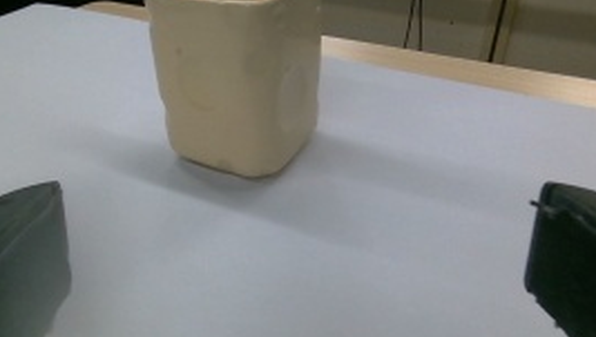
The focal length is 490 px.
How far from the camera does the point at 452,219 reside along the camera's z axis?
26.5 cm

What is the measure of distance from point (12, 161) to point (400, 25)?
136.5 centimetres

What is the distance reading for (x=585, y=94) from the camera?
427 mm

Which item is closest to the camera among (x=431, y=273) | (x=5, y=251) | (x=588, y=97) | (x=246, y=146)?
(x=5, y=251)

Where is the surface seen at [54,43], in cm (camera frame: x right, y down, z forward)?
(-25.7, -13.2, 48.9)

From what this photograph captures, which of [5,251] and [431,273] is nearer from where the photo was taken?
[5,251]

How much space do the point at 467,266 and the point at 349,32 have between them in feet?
4.715

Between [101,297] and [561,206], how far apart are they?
0.651 ft

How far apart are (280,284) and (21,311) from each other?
165 mm

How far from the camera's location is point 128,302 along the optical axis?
0.217 metres

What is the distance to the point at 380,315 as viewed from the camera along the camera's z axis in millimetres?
214

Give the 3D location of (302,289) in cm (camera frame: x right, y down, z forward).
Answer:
(0.2, 5.6, 22.5)

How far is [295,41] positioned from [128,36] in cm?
30.8

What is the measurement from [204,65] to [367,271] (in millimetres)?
133

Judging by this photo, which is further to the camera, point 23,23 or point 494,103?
point 23,23

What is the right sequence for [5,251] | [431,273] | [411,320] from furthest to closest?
[431,273]
[411,320]
[5,251]

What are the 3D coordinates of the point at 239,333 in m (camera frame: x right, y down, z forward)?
(-0.025, 0.070, 0.205)

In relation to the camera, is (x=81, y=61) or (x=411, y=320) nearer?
(x=411, y=320)

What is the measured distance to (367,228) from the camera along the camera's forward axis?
260 millimetres

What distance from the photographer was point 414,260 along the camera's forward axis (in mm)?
241

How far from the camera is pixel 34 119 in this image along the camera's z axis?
0.357m

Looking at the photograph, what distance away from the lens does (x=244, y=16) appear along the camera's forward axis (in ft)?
0.752

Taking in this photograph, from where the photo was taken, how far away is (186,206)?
0.897 feet
